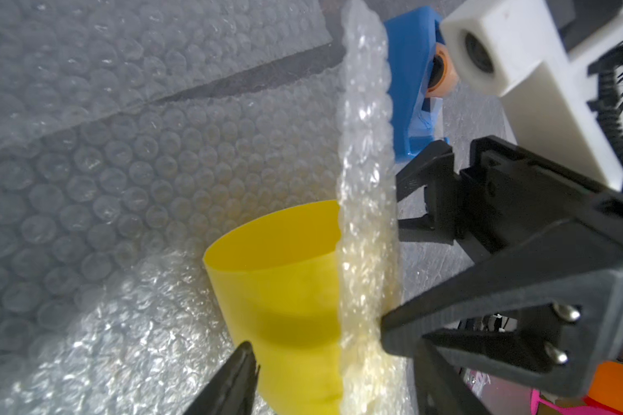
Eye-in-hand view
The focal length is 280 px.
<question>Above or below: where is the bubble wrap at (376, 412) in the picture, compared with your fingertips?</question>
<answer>Below.</answer>
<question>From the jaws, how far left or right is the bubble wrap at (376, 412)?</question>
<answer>1.7 centimeters to the right.</answer>
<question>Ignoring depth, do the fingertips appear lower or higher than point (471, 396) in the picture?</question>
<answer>Higher.</answer>
